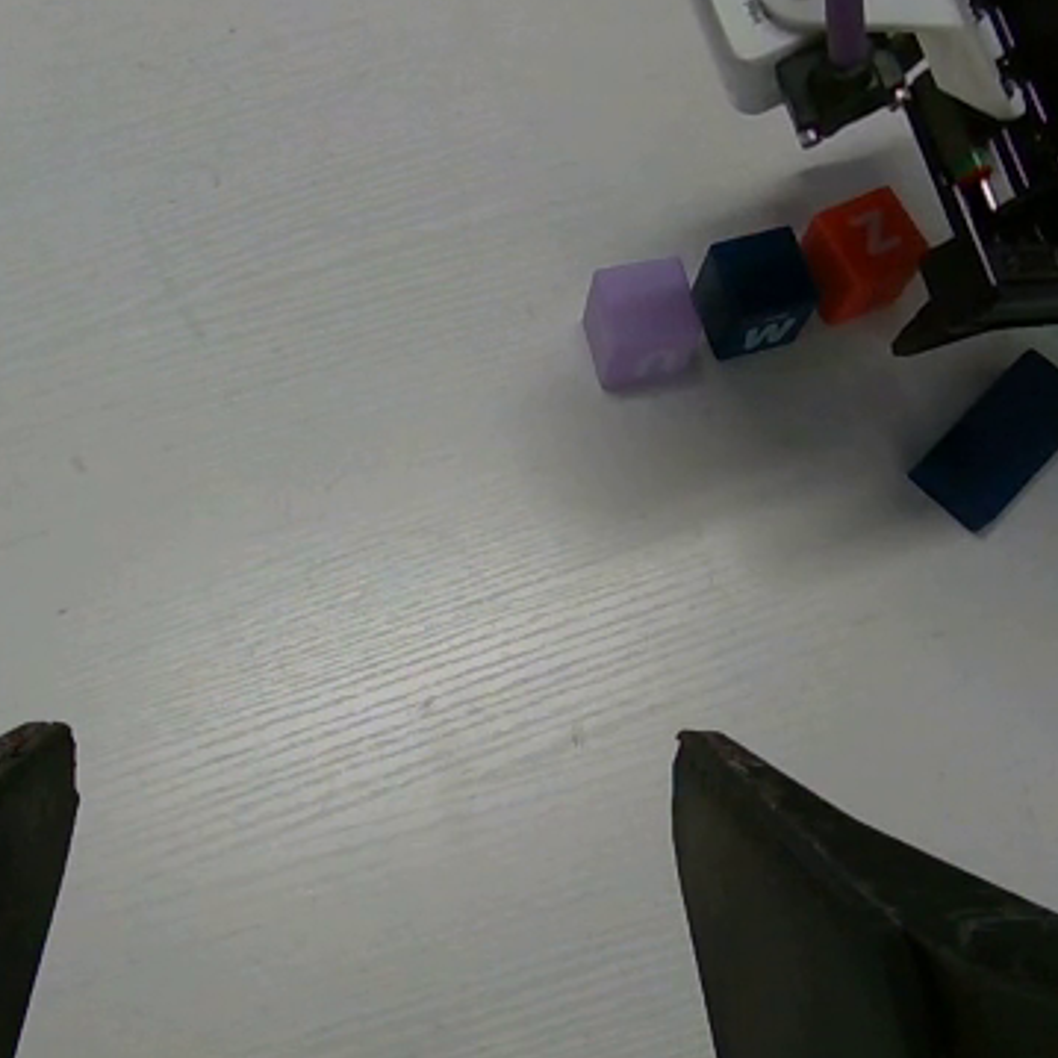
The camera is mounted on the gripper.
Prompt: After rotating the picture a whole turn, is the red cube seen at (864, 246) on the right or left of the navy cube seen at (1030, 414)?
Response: left

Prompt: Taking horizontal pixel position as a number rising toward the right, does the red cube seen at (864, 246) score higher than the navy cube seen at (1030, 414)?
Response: no

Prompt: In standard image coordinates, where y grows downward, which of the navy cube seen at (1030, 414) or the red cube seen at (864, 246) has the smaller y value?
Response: the red cube

